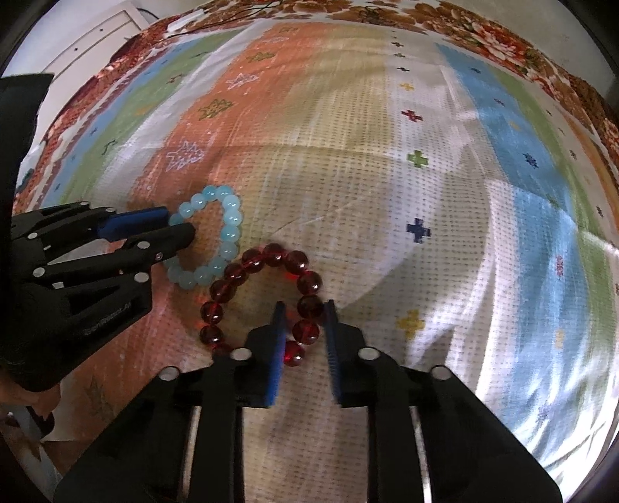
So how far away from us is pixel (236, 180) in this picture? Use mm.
Around 155 millimetres.
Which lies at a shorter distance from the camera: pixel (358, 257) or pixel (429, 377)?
Pixel (429, 377).
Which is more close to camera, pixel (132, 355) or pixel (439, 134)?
Pixel (132, 355).
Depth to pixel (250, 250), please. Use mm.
Around 131 millimetres.
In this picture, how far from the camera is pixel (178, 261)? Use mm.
Around 136 millimetres.
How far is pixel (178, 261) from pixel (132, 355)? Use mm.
Around 73 millimetres.
